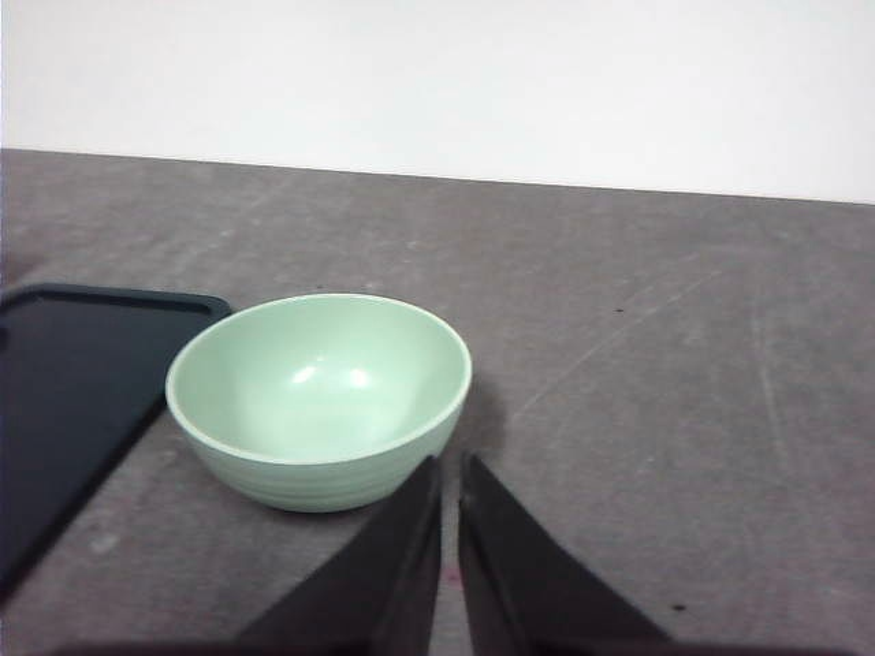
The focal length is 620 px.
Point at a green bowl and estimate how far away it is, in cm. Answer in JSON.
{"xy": [311, 399], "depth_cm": 34.9}
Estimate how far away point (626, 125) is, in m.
0.667
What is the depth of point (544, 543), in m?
0.088
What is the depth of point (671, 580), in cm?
25.7
